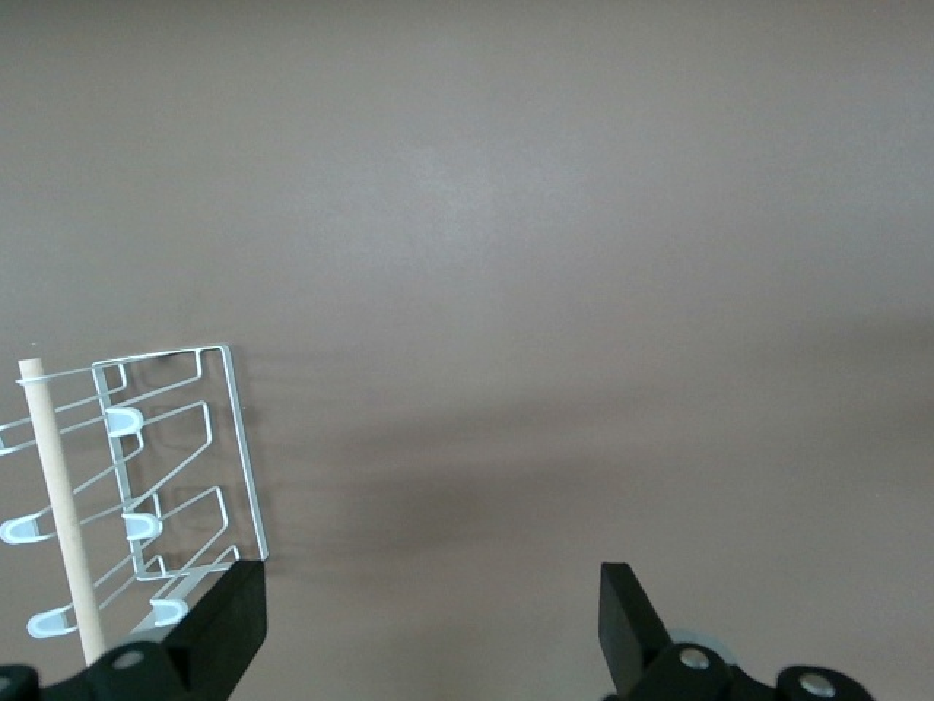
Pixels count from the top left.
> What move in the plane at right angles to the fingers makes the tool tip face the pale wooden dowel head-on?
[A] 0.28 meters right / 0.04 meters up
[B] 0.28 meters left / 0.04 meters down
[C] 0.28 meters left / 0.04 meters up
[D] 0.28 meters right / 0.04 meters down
C
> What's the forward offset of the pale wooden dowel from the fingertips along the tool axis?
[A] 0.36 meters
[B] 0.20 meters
B
